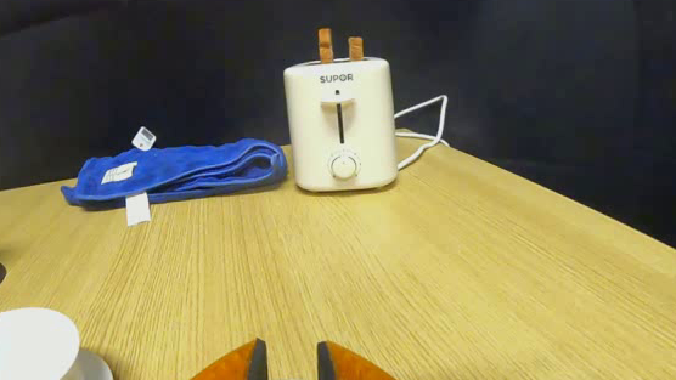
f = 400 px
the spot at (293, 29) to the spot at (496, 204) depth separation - 0.194 m
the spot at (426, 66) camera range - 0.692 m
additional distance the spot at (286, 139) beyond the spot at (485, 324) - 0.456 m
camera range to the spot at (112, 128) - 0.589 m
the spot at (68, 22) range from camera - 0.478 m
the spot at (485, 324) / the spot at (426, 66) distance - 0.593 m
